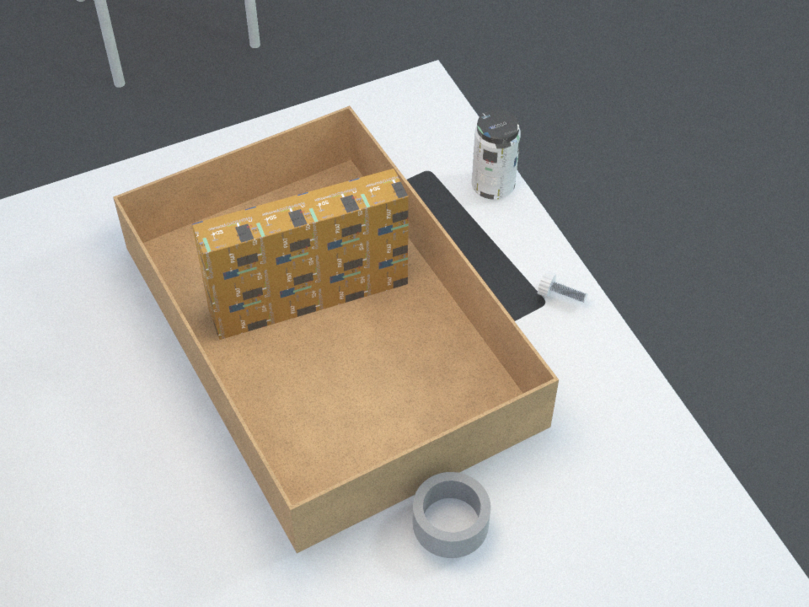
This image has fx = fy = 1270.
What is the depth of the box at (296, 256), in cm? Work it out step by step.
True size ≈ 30.3 cm
Edges: (203, 282), (407, 226)
Size in pixels = √((407 − 203)² + (282 − 226)²) = 212 px
Distance = focal length × true size ÷ size in pixels = 1270 × 30.3 ÷ 212 = 181.5 cm
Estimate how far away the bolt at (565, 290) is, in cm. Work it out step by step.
True size ≈ 7.3 cm
Edges: (540, 281), (586, 298)
Size in pixels = √((586 − 540)² + (298 − 281)²) = 49 px
Distance = focal length × true size ÷ size in pixels = 1270 × 7.3 ÷ 49 = 189.2 cm
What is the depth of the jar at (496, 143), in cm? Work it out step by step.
True size ≈ 14.9 cm
Edges: (493, 199), (499, 110)
Size in pixels = √((499 − 493)² + (199 − 110)²) = 89 px
Distance = focal length × true size ÷ size in pixels = 1270 × 14.9 ÷ 89 = 212.6 cm
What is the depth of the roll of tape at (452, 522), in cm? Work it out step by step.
True size ≈ 11.2 cm
Edges: (452, 472), (452, 557)
Size in pixels = 557 − 472 = 85 px
Distance = focal length × true size ÷ size in pixels = 1270 × 11.2 ÷ 85 = 167.3 cm
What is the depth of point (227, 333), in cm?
187.7
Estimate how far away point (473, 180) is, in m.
2.052
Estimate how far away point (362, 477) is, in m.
1.617
